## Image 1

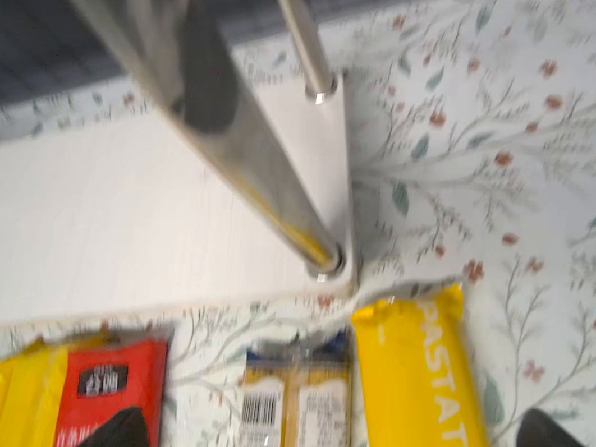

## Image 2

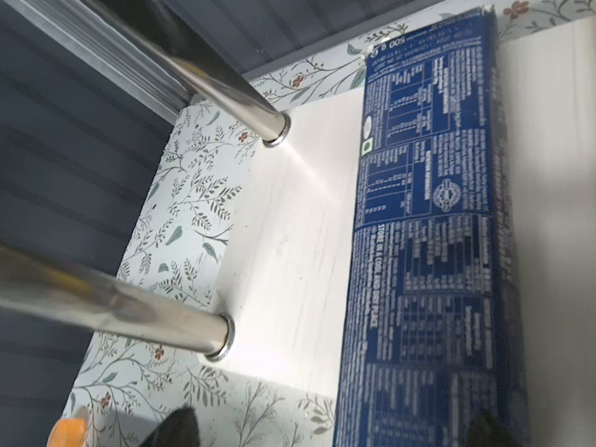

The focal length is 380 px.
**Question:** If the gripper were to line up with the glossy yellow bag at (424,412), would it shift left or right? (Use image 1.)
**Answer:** Right

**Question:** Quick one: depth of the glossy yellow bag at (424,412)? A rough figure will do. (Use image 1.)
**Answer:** 262 mm

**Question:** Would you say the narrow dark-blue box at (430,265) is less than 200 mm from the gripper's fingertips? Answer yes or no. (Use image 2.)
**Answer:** Yes

